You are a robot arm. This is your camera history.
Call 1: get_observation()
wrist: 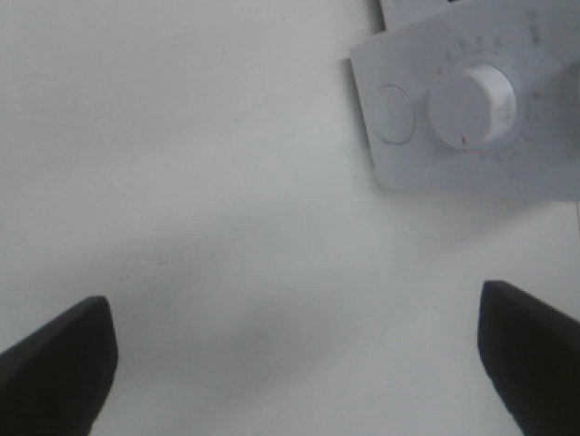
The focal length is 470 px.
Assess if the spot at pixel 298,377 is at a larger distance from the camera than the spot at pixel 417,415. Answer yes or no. no
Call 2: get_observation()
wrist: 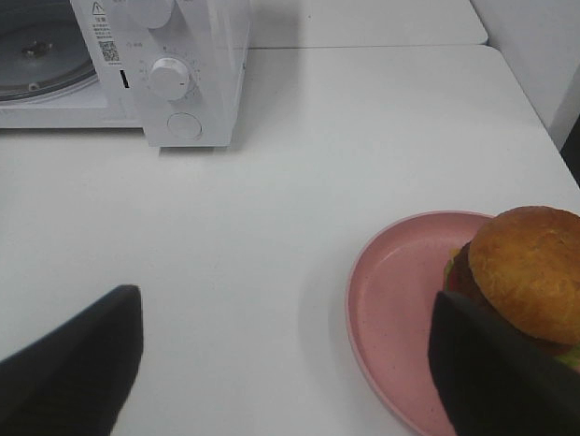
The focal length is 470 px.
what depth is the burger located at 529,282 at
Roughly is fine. Approximately 28 centimeters.
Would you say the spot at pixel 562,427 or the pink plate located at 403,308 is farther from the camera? The pink plate located at 403,308, by depth.
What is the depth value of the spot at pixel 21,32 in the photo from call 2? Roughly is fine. Somewhere near 61 centimeters.
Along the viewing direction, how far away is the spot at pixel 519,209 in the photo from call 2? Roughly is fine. Looks like 32 centimeters.
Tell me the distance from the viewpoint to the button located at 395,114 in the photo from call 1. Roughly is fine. Roughly 27 centimeters.
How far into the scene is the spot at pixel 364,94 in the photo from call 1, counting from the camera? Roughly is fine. About 29 centimeters from the camera.
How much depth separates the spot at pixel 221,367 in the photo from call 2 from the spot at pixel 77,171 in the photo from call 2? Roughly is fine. My estimate is 15 centimeters.
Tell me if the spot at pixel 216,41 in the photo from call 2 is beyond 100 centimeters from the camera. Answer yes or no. no
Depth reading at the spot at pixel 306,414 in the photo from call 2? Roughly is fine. About 33 centimeters from the camera.
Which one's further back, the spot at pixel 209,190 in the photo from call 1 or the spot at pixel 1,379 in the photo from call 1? The spot at pixel 209,190 in the photo from call 1 is further away.
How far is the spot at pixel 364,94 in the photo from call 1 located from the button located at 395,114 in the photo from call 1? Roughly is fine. 3 centimeters or so.
